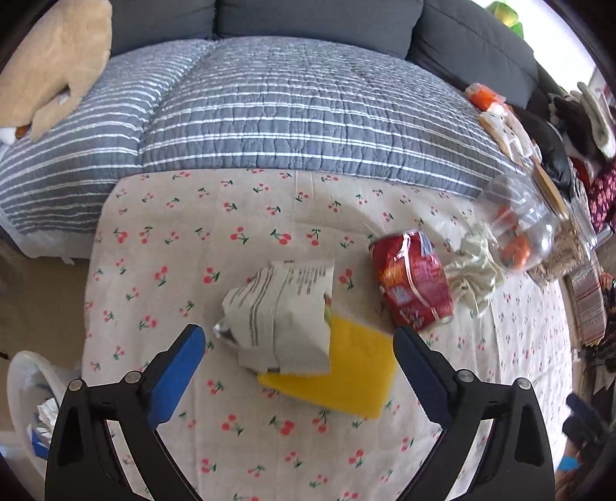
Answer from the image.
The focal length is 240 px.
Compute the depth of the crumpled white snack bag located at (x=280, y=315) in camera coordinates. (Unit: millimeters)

126mm

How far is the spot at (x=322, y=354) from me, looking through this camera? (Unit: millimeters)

121mm

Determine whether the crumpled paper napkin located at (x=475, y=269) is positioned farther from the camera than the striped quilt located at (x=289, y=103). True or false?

false

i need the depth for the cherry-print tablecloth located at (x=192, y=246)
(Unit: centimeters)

18.4cm

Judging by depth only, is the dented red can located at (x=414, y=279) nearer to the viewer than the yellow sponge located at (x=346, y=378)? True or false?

false

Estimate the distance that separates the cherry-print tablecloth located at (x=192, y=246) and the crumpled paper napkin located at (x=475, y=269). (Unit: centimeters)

25.5cm

